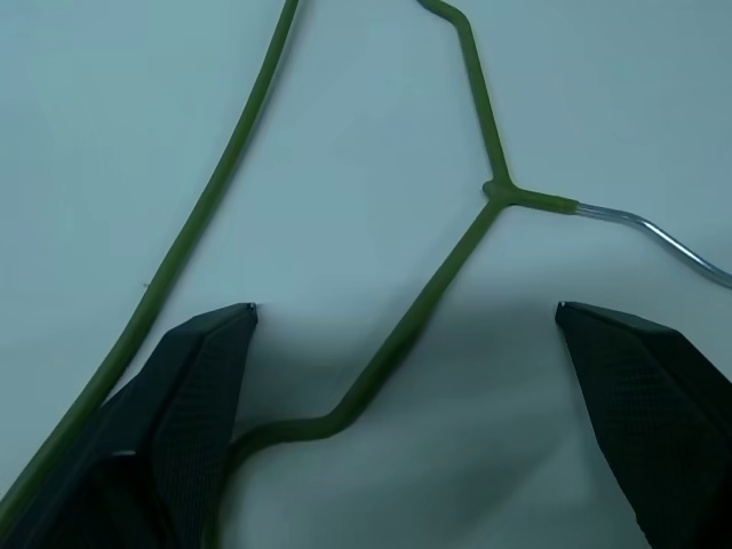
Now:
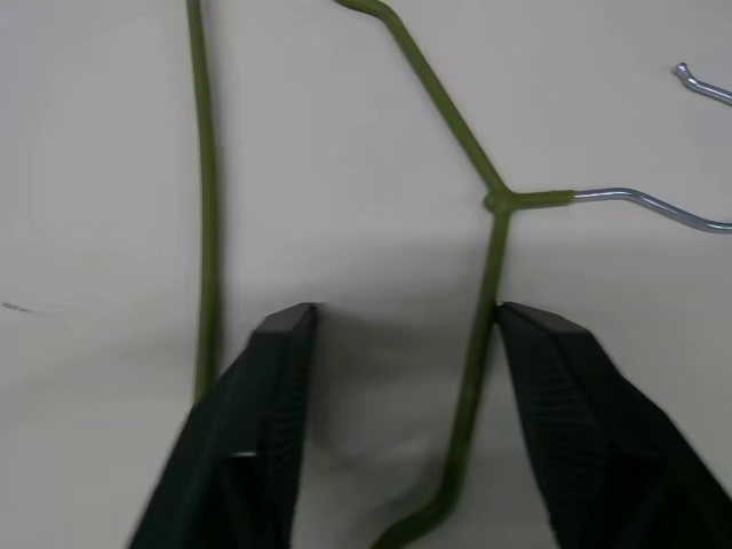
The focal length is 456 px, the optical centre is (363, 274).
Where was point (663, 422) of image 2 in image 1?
on the gripper
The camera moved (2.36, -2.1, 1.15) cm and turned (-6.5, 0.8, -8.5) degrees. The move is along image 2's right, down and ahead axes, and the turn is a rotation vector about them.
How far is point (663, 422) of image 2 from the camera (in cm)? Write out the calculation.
Same point in image 1: it moves with the camera, so can't triangulate
Estimated depth ≈ 6.4 cm
